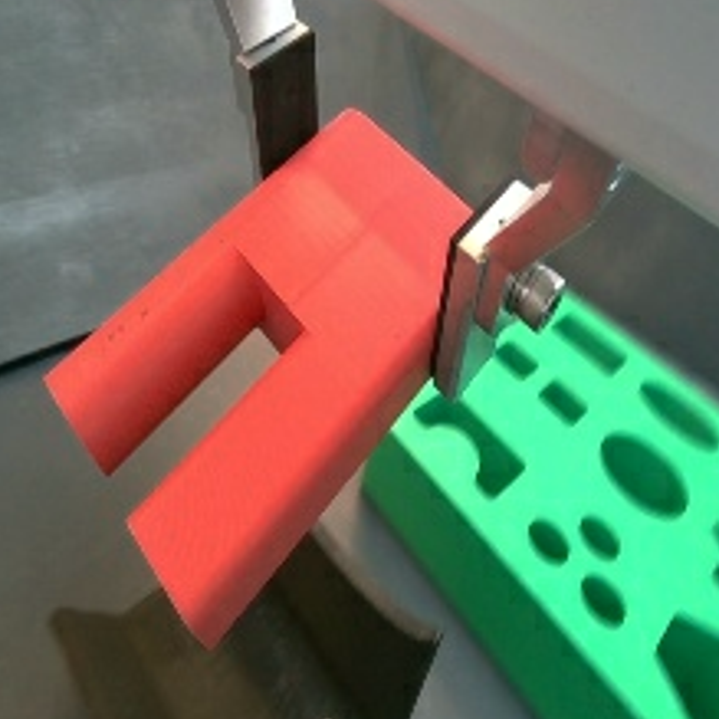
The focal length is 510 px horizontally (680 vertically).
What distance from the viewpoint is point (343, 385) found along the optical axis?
109mm

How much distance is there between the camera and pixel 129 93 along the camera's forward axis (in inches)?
15.95

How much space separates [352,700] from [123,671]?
10.4 centimetres

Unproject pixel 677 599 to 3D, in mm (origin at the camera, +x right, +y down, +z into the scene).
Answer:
(161, 91, 262)

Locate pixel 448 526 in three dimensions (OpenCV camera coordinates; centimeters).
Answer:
(4.8, 6.8, 27.9)

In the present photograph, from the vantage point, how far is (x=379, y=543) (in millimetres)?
308

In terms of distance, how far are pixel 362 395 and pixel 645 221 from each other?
499 millimetres

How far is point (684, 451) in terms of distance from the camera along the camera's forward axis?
13.34 inches

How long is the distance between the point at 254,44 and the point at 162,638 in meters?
0.21

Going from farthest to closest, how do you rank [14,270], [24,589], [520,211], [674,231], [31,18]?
1. [674,231]
2. [31,18]
3. [14,270]
4. [24,589]
5. [520,211]

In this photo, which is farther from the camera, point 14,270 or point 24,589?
point 14,270

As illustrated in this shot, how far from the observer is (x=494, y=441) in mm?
316

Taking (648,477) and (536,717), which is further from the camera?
(648,477)

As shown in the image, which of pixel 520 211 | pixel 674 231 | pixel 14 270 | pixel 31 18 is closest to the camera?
pixel 520 211

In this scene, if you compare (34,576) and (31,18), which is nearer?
(34,576)

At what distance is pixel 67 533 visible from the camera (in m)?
0.27

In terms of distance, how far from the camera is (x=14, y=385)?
325mm

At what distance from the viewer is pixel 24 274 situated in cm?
33.8

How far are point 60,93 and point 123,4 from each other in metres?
0.09

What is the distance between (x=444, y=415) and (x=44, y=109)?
1.082ft

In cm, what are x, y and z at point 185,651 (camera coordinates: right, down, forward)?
(-8.3, 10.5, 23.9)

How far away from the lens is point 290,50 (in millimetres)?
129

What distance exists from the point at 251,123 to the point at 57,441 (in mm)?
247
